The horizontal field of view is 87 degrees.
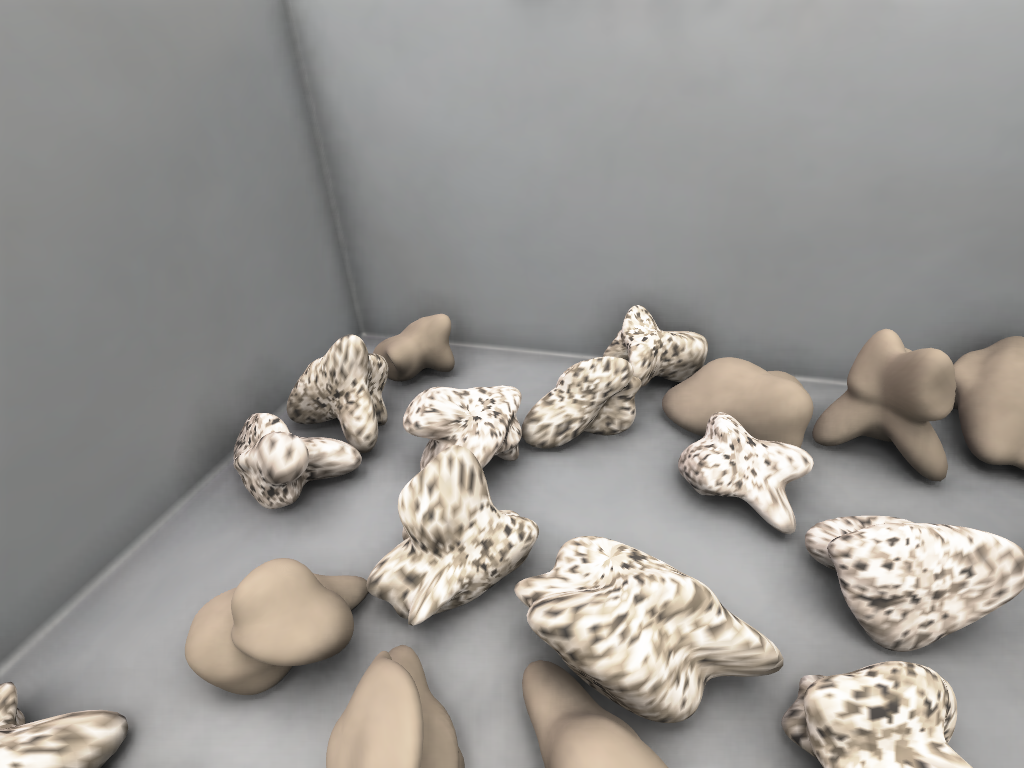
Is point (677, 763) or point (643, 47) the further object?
point (643, 47)

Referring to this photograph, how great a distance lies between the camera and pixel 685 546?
1.278 ft

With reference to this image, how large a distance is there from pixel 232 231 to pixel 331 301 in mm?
159

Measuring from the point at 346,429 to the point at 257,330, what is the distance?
0.453 feet

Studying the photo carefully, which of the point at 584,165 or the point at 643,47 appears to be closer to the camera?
the point at 643,47

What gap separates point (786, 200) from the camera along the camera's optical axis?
1.550 feet

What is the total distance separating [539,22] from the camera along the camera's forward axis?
45.3 cm

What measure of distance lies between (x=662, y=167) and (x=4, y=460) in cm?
53.1

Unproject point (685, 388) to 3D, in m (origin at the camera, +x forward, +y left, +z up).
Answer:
(0.495, -0.159, -0.004)

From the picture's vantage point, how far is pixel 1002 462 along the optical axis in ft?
1.370

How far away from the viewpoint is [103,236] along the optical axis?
0.369 m

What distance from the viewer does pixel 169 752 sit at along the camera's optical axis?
29.4cm

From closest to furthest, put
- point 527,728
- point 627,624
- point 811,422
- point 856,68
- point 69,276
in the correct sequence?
point 627,624 < point 527,728 < point 69,276 < point 856,68 < point 811,422

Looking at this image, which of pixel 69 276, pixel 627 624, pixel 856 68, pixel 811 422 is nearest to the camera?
pixel 627 624

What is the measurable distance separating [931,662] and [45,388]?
1.855 feet

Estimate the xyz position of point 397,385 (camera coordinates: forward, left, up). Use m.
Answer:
(0.590, 0.125, -0.002)

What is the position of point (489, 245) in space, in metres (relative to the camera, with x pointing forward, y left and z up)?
(0.577, 0.024, 0.148)

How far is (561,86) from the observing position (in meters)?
0.475

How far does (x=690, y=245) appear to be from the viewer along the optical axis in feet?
1.695

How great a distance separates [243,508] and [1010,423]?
0.613 m

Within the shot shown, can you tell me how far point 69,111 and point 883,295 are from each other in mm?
643

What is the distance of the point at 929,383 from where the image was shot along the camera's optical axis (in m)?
0.374

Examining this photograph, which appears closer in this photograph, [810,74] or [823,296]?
[810,74]
